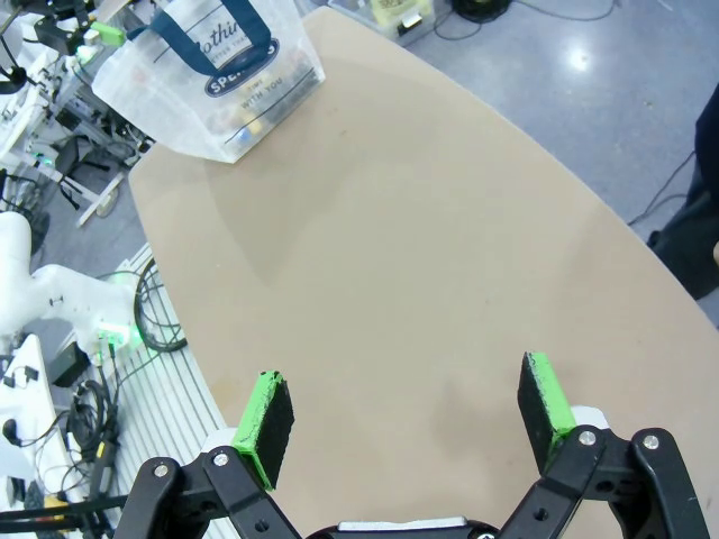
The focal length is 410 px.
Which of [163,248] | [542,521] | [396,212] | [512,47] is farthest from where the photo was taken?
[512,47]

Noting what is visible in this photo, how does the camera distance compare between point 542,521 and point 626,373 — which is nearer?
point 542,521

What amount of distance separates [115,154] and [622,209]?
105.30 inches

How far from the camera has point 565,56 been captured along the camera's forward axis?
1551mm

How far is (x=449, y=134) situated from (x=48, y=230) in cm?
327.5

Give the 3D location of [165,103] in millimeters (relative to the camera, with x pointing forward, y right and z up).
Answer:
(489, -272, 244)

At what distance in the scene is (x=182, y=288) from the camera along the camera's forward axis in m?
0.65

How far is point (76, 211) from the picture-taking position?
95.80 inches

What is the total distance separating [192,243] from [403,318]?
40.0 cm

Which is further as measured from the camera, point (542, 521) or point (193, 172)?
point (193, 172)

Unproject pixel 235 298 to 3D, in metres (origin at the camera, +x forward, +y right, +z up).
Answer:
(0.603, -0.191, -0.030)

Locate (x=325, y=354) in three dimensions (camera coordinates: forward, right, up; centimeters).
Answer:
(52.7, -4.6, -10.0)

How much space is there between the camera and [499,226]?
50.2 cm

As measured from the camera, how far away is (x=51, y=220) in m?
2.59

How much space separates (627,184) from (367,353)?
137.8 cm

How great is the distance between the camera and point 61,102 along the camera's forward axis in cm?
165.2

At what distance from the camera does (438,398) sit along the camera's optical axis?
46.2 cm

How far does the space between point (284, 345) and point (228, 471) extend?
471mm

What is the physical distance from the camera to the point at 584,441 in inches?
3.22

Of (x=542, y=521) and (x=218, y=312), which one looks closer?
(x=542, y=521)

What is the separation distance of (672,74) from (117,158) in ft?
10.33

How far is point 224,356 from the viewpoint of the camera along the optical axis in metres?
0.58

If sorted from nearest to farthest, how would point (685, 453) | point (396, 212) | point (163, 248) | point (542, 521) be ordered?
point (542, 521) → point (685, 453) → point (396, 212) → point (163, 248)
